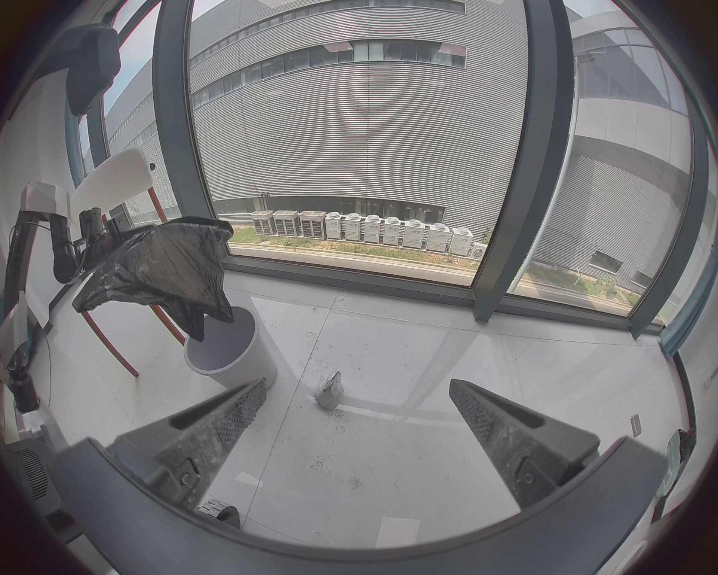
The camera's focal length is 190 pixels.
Prompt: does the surface at (446, 335) sit closer to the lens than the surface at (330, 413) does
[A] Yes
[B] No
Response: B

Prompt: does the surface at (355, 407) sit closer to the lens than the surface at (202, 372) does
[A] Yes
[B] No
Response: B

Prompt: does the surface at (188, 347) sit closer to the lens than the surface at (378, 138) does
[A] No
[B] Yes
Response: B

Prompt: So how far away from us is the surface at (459, 373) in this picture?
[A] 8.6 inches
[B] 14.3 inches
[C] 24.0 inches
Response: C

Prompt: What is the true 3D distance from the surface at (188, 347) to the surface at (459, 373)?
[A] 7.2 inches
[B] 33.7 inches
[C] 15.6 inches
Response: B

Prompt: How far is the surface at (202, 372) away from the surface at (355, 407)?
[A] 17.0 inches
[B] 27.3 inches
[C] 10.6 inches
Response: A

